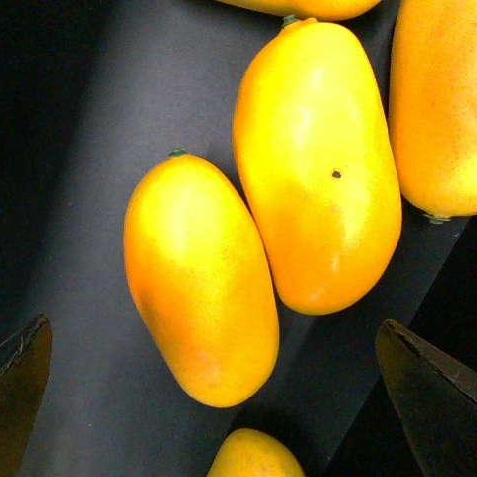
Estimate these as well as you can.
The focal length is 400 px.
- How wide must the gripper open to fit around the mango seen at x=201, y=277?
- 56 millimeters
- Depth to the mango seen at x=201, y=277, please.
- 145 millimeters
